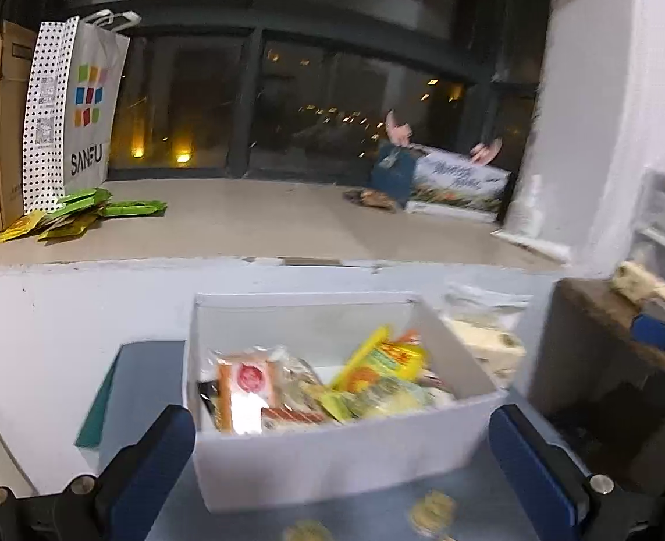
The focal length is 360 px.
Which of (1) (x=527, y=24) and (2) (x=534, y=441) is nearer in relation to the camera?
(2) (x=534, y=441)

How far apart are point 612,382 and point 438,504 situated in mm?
1198

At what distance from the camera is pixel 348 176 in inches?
41.06

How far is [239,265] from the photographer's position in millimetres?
469

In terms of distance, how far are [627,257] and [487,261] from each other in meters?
0.507

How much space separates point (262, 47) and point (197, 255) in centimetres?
66.3

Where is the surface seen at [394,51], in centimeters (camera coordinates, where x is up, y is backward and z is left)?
(62.8, -87.2, -16.9)

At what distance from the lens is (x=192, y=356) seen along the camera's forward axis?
12.49 inches

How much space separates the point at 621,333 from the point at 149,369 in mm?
806

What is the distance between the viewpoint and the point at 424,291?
22.87 inches

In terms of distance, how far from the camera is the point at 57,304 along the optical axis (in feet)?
1.310

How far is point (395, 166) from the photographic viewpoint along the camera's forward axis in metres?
0.893

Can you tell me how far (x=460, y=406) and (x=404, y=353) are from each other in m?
0.110

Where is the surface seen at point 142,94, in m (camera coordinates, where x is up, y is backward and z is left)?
(0.479, -0.775, 0.504)

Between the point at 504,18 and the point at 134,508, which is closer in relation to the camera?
the point at 134,508

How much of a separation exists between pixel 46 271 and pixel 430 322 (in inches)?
20.63

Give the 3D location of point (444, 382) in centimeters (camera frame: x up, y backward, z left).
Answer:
(-12.9, -38.9, -13.0)

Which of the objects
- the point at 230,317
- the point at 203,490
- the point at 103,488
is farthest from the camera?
the point at 230,317

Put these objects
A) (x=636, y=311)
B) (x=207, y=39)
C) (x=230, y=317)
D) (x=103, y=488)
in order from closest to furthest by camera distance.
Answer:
1. (x=103, y=488)
2. (x=230, y=317)
3. (x=636, y=311)
4. (x=207, y=39)

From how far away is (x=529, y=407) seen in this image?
0.449 m

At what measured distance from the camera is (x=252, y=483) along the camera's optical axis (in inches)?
9.83

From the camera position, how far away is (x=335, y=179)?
3.382ft
